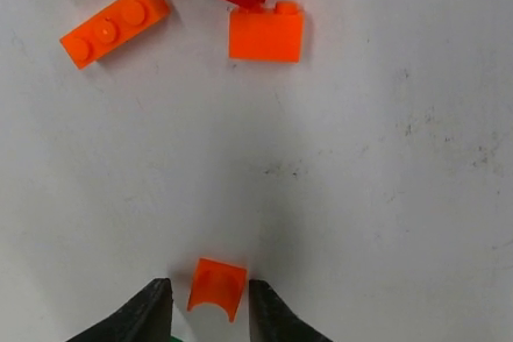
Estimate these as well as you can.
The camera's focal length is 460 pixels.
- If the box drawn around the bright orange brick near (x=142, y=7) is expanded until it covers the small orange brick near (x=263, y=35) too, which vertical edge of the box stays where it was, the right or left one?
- Left
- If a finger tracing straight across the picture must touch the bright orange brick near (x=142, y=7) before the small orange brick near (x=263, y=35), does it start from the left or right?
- Left
